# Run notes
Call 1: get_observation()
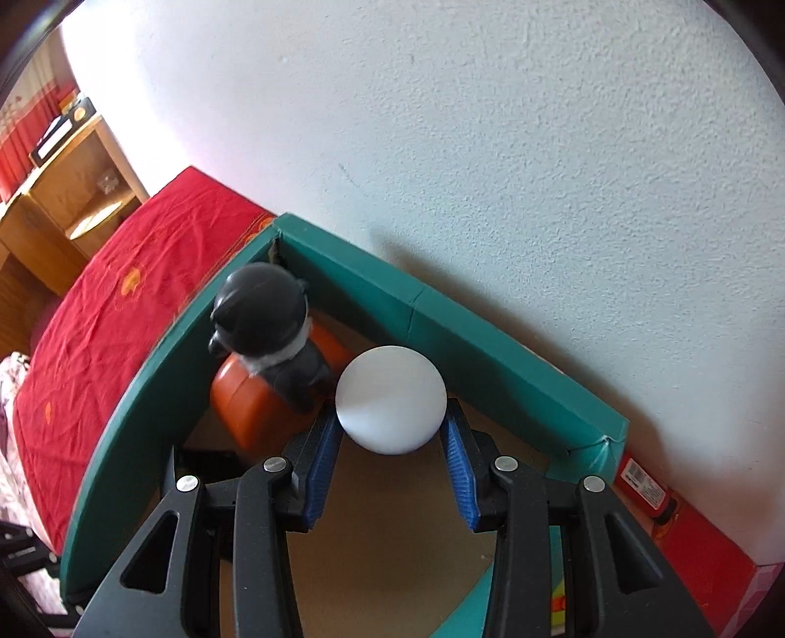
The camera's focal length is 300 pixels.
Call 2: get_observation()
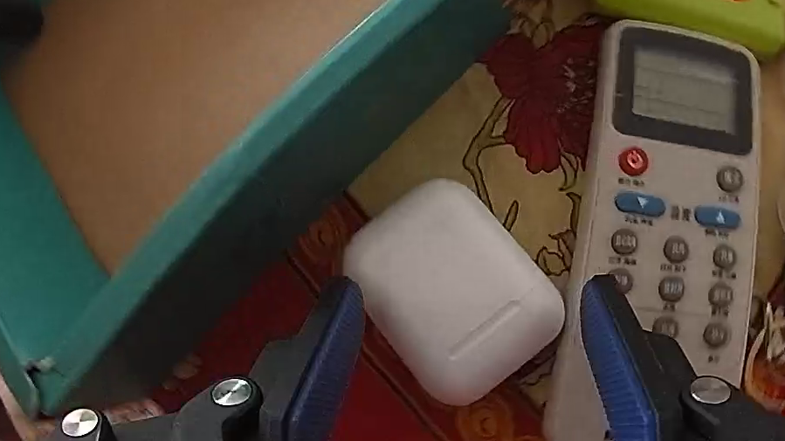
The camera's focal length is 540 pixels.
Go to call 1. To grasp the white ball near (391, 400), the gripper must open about 0.041 meters.
